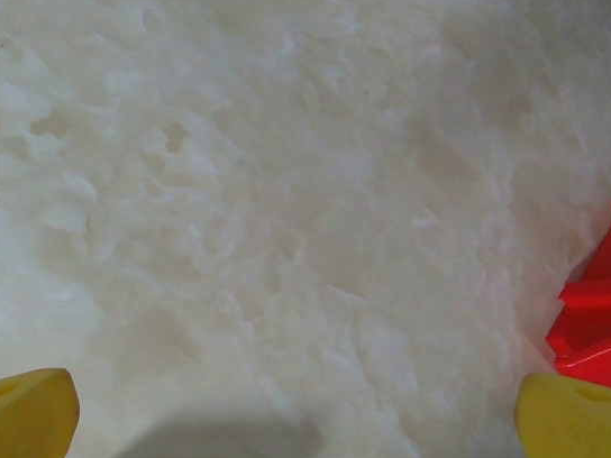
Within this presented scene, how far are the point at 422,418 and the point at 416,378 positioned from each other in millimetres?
19

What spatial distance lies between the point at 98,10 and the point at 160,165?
2.86 inches

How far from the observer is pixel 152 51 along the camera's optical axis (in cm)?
19.4

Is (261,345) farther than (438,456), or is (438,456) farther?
(438,456)

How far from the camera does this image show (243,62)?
0.21 metres

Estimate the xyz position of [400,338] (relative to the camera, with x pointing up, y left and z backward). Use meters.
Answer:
(-0.055, -0.048, -0.223)

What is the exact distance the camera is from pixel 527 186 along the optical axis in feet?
0.93

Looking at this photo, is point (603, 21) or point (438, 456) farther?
point (603, 21)

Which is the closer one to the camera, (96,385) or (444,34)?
(96,385)

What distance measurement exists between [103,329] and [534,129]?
28.3 centimetres

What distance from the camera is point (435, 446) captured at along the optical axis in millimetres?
220

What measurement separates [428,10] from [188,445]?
0.27 m

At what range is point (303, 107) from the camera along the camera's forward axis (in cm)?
22.3

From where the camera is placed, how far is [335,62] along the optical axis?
0.24 meters

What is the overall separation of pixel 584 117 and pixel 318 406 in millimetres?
283

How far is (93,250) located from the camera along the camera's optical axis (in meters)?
0.17

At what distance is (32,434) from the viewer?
78 millimetres

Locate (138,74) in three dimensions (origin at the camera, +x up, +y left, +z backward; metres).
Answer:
(0.067, 0.073, -0.190)

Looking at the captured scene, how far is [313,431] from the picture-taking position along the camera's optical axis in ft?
0.64

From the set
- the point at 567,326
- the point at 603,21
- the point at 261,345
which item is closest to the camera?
the point at 261,345

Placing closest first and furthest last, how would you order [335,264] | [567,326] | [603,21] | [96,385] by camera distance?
[96,385] < [335,264] < [567,326] < [603,21]

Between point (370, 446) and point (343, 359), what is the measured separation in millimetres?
42

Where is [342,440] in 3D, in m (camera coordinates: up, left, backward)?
(-0.096, -0.017, -0.199)
